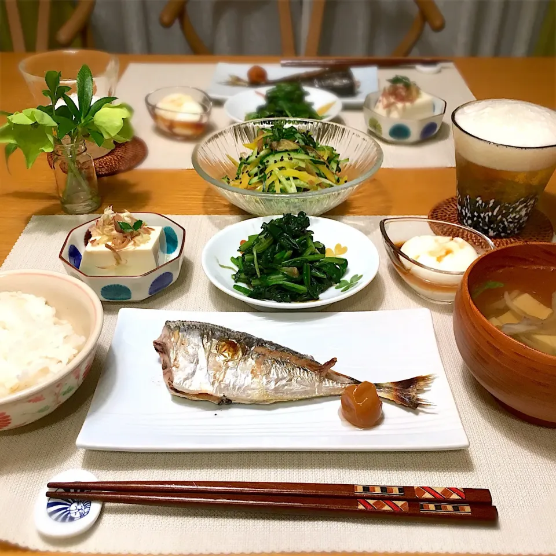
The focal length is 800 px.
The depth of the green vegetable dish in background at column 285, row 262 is 57.4 cm.
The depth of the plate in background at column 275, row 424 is 48.1 cm.
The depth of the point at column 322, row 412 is 48.9 cm.
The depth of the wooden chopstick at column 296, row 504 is 44.8 cm.
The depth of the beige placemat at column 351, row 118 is 82.8 cm.
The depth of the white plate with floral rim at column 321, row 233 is 62.5 cm.
